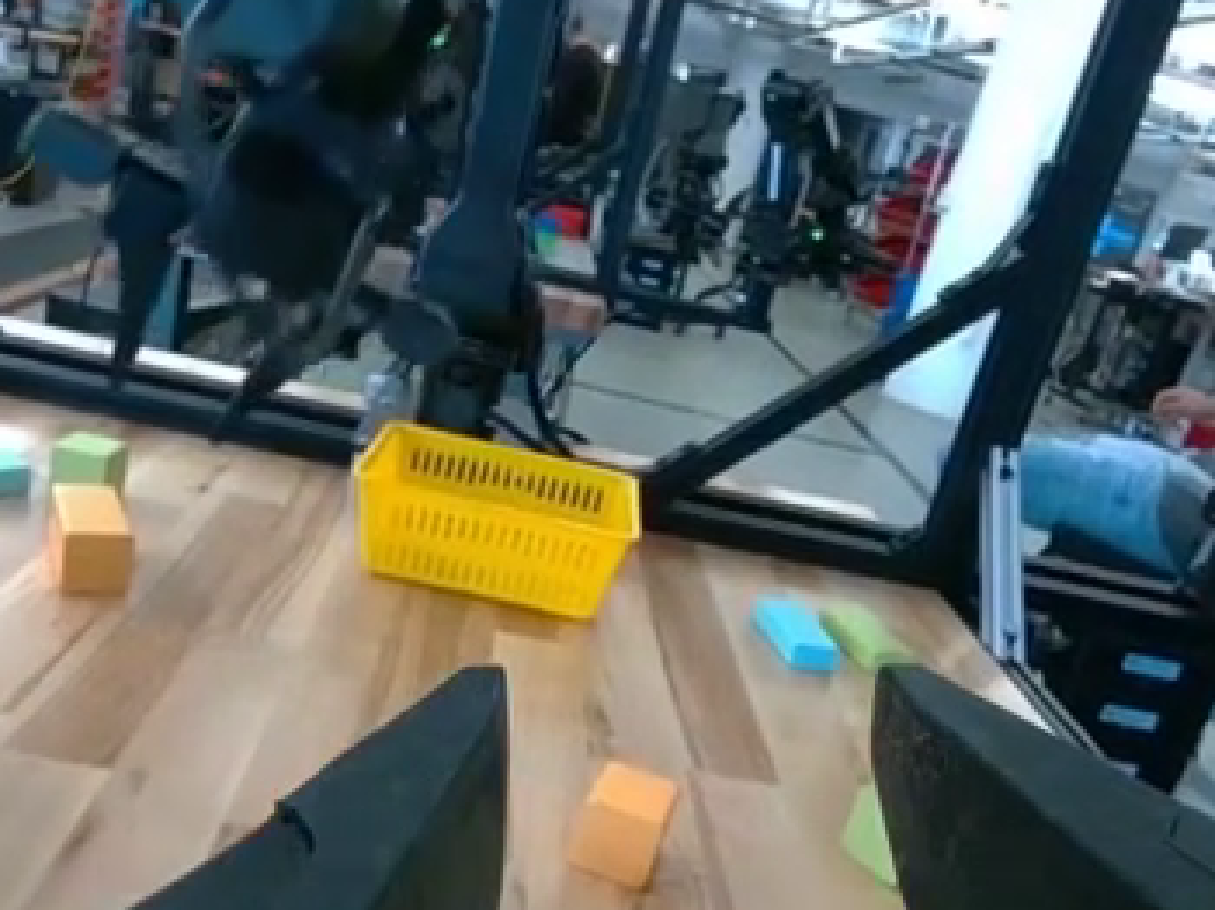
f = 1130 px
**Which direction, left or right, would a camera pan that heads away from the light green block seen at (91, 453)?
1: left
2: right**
2

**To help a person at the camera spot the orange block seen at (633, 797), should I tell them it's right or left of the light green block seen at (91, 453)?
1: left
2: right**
2

